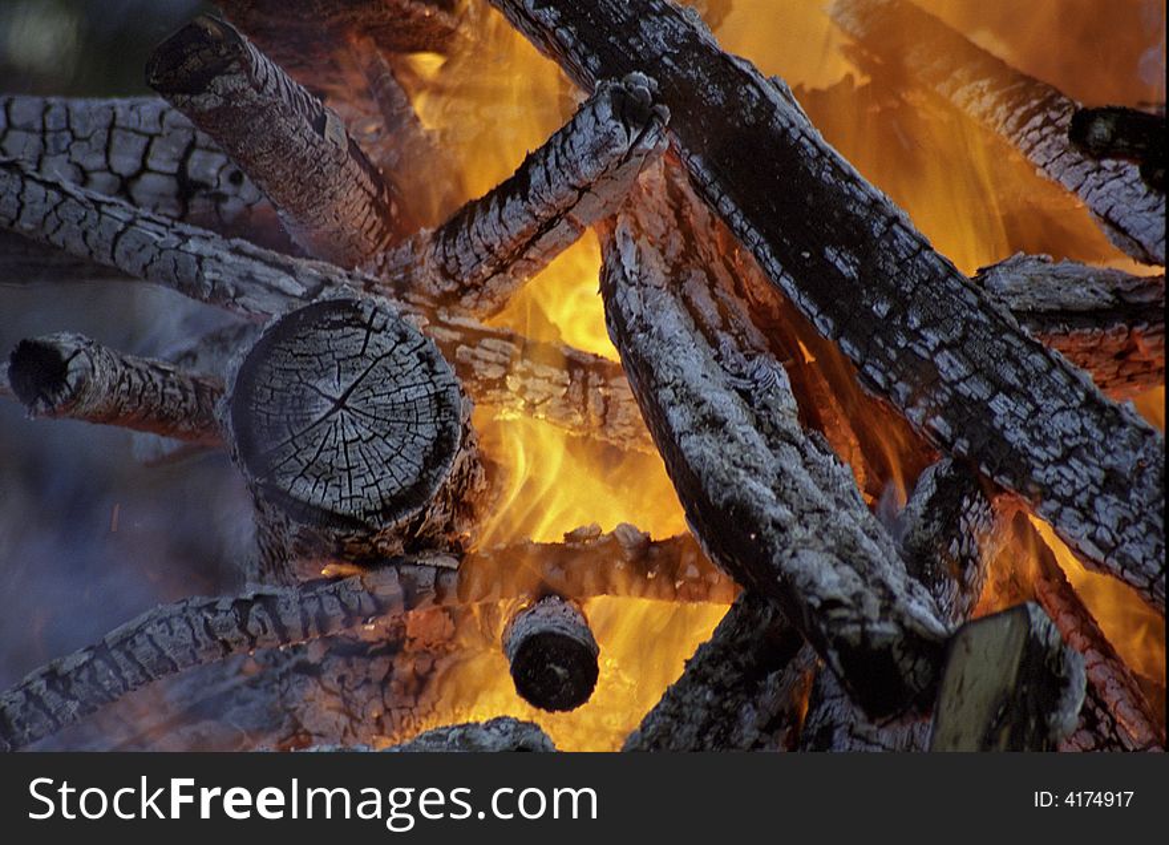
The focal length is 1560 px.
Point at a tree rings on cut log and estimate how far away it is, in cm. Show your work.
Location: (346, 427)
Edges: (340, 299), (351, 557)
Span in pixels = sqrt((351 - 340)**2 + (557 - 299)**2) = 258 px
True span ~ 16.1 cm
Distance = focal length * true span / span in pixels = 1560 * 16.1 / 258 = 97.3 cm
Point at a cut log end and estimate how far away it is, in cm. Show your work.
Location: (551, 655)
Edges: (539, 601), (565, 710)
Span in pixels = sqrt((565 - 539)**2 + (710 - 601)**2) = 112 px
True span ~ 7.1 cm
Distance = focal length * true span / span in pixels = 1560 * 7.1 / 112 = 98.9 cm
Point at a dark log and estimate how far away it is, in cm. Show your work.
Location: (756, 455)
Edges: (621, 215), (903, 706)
Span in pixels = sqrt((903 - 621)**2 + (706 - 215)**2) = 566 px
True span ~ 34.1 cm
Distance = focal length * true span / span in pixels = 1560 * 34.1 / 566 = 94.0 cm
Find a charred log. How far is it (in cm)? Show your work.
Location: (279, 140)
Edges: (173, 36), (385, 246)
Span in pixels = sqrt((385 - 173)**2 + (246 - 36)**2) = 298 px
True span ~ 20.9 cm
Distance = focal length * true span / span in pixels = 1560 * 20.9 / 298 = 109.4 cm
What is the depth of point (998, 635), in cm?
79.2
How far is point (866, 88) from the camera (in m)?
1.314
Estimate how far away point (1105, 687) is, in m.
0.995
